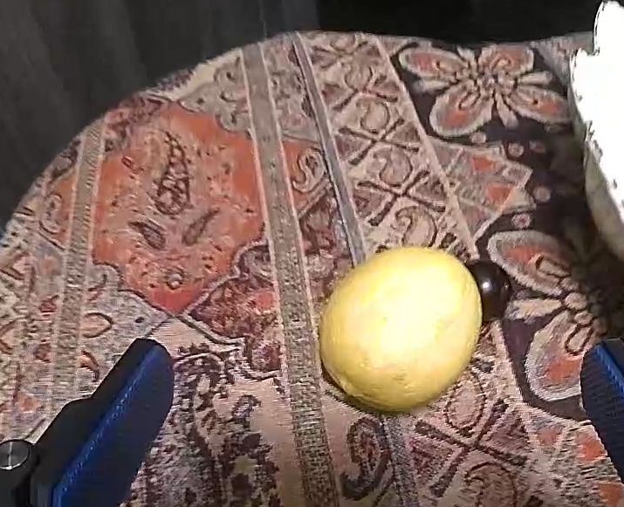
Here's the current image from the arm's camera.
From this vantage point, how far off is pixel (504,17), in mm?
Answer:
451 millimeters.
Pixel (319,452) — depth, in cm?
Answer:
19 centimeters.
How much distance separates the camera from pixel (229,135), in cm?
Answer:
29 centimeters.
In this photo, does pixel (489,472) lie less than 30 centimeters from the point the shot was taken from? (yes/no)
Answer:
Yes.
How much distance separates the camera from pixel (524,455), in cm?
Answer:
18 centimeters.
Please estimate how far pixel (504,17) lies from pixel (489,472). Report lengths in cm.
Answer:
43 centimeters.
